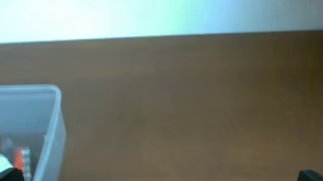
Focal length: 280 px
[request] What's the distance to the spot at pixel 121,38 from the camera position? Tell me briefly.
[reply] Somewhere near 27 inches.
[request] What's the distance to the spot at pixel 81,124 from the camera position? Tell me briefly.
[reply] Somewhere near 19 inches.
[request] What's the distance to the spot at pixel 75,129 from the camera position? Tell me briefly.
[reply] Somewhere near 19 inches.
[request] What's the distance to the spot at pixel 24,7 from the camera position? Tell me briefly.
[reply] Somewhere near 24 inches.
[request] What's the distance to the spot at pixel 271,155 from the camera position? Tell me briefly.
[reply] Somewhere near 18 inches.
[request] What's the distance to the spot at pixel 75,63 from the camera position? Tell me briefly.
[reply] Somewhere near 24 inches.
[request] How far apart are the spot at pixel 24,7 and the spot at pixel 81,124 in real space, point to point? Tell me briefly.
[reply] Close to 13 inches.
